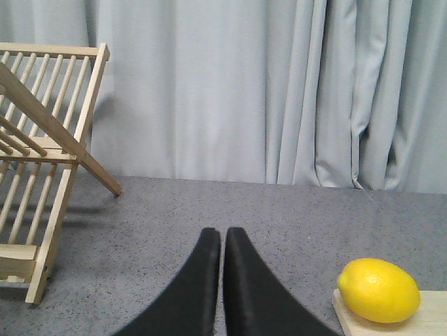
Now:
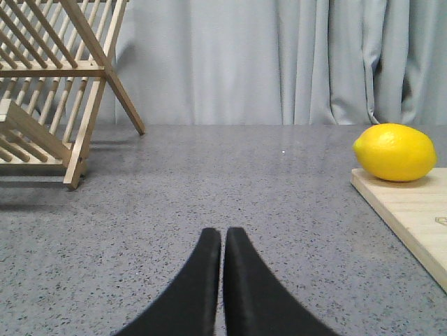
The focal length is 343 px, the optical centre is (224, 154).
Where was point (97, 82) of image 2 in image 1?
[68, 171]
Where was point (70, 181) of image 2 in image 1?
[32, 300]
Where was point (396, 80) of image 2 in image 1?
[382, 148]
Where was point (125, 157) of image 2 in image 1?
[96, 240]
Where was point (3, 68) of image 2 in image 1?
out of view
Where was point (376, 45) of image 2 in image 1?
[365, 116]
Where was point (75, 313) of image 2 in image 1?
out of view
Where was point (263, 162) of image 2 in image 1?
hidden
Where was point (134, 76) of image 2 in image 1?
[112, 129]
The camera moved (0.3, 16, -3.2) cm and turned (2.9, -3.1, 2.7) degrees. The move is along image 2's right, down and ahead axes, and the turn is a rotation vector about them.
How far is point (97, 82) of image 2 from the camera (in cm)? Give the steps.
In image 1: (68, 171)
Lens distortion: small
Corrected for the turn = (68, 171) rotated by (-2.9, 3.1, -2.7) degrees = (91, 195)
Shift in y = 195 - 82 = 113 px
Pixels from centre = 195 - 154 = 41 px
Depth = (focal length * move down - pixels from centre * move ahead) / shift = (343 * 16 - 41 * (-3.2)) / 113 = (5488 - (-131.2)) / 113 = 5619.2 / 113 = 49.7 cm
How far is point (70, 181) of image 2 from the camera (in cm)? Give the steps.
In image 1: (32, 300)
Lens distortion: small
Corrected for the turn = (32, 300) rotated by (-2.9, 3.1, -2.7) degrees = (59, 325)
Shift in y = 325 - 181 = 144 px
Pixels from centre = 325 - 154 = 171 px
Depth = (focal length * move down - pixels from centre * move ahead) / shift = (343 * 16 - 171 * (-3.2)) / 144 = (5488 - (-547.2)) / 144 = 6035.2 / 144 = 41.9 cm
